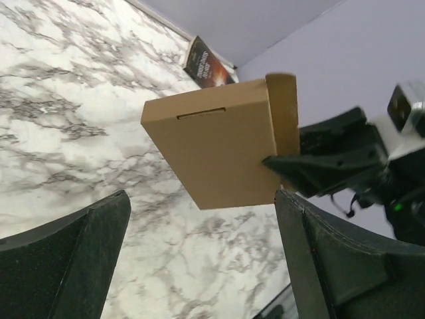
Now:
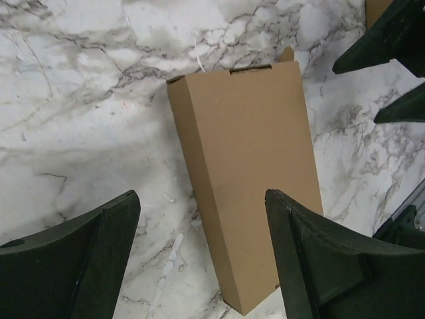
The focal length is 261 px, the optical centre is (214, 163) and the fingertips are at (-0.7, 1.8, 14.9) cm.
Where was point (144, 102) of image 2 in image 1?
[61, 194]
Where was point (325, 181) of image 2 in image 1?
[194, 269]
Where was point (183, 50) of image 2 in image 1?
[93, 168]
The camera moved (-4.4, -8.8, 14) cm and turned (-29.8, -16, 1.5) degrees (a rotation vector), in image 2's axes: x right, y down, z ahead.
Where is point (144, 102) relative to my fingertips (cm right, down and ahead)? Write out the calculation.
Same point in image 1: (61, 194)
Lens distortion: small
Corrected for the turn = (61, 194) rotated by (29.8, 16, -1.5) degrees = (140, 59)
Disparity in y = 59 - 102 = -43 px
Pixels from centre = 59 - 163 = -104 px
Depth = (focal length * move down - pixels from centre * move ahead) / disparity = (261 * (-8.8) - (-104) * 14) / (-43) = (-2296.8 - (-1456)) / (-43) = -840.8 / (-43) = 19.6 cm
Right of the camera = (x - centre x) * depth / focal length = (144 - 214) * 19.6 / 261 = -5.3 cm
Down from the camera = (y - centre y) * depth / focal length = (102 - 163) * 19.6 / 261 = -4.6 cm
Offset = (right, down, depth) - fingertips = (-5.3, -4.6, 19.6) - (-0.7, 1.8, 14.9) = (-4.6, -6.4, 4.7) cm
Is that point where the fingertips would close? no
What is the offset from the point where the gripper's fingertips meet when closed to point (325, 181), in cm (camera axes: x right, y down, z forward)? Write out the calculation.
Same point in image 1: (194, 269)
Lens distortion: small
Corrected for the turn = (194, 269) rotated by (29.8, 16, -1.5) degrees = (269, 127)
Disparity in x = 269 - 325 = -56 px
Pixels from centre = 269 - 214 = 55 px
Depth = (focal length * move right - pixels from centre * move ahead) / disparity = (261 * (-4.4) - 55 * 14) / (-56) = (-1148.4 - 770) / (-56) = -1918.4 / (-56) = 34.3 cm
Right of the camera = (x - centre x) * depth / focal length = (325 - 214) * 34.3 / 261 = 14.6 cm
Down from the camera = (y - centre y) * depth / focal length = (181 - 163) * 34.3 / 261 = 2.4 cm
Offset = (right, down, depth) - fingertips = (14.6, 2.4, 34.3) - (-0.7, 1.8, 14.9) = (15.3, 0.6, 19.4) cm
Is that point where the fingertips would close? no
